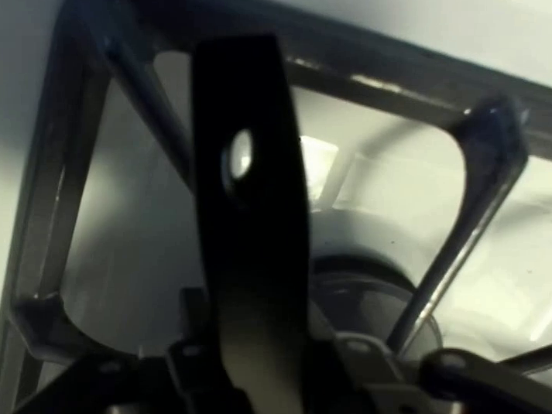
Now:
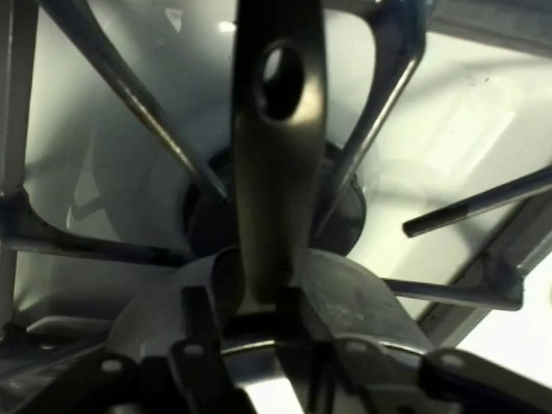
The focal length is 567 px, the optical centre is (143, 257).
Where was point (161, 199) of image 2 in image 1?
hidden
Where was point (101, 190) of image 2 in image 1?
[143, 305]
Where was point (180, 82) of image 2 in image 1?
hidden
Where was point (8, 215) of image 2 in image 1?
[39, 320]
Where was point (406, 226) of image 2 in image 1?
hidden
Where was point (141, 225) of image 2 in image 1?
hidden
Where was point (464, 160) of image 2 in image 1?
[548, 303]
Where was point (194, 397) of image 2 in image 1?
on the gripper
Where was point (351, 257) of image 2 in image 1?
out of view
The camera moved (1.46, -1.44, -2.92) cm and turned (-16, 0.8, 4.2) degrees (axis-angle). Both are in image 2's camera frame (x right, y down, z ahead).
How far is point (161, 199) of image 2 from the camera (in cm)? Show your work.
In image 1: hidden, so can't triangulate
Depth by eye: about 26.3 cm
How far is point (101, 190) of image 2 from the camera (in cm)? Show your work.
In image 1: (143, 305)
Lens distortion: small
Without the rotation = (143, 305) rotated by (16, -0.8, -4.2) degrees = (133, 145)
Disparity in y = 145 - 190 = -45 px
Pixels from centre = 145 - 257 = -112 px
Depth = (focal length * move down - pixels from centre * move ahead) / disparity = (567 * (-1.44) - (-112) * (-2.92)) / (-45) = (-816.48 - 327.04) / (-45) = -1143.52 / (-45) = 25.4 cm
